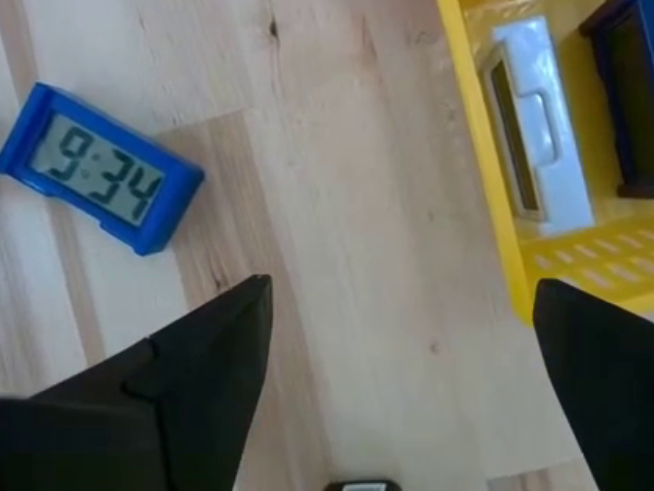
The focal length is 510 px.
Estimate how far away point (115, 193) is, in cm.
17.7
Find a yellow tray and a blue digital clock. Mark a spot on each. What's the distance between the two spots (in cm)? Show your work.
Yellow tray: at (609, 247), depth ~ 16.4 cm
Blue digital clock: at (99, 167), depth ~ 17.7 cm
Difference in the image plane ~ 17.3 cm
Depth difference = 17.7 - 16.4 = 1.3 cm
Distance = sqrt(difference in the image plane**2 + depth difference**2) = sqrt(17.3**2 + 1.3**2) = 17.3 cm
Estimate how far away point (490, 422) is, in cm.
18.4
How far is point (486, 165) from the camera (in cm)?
12.4
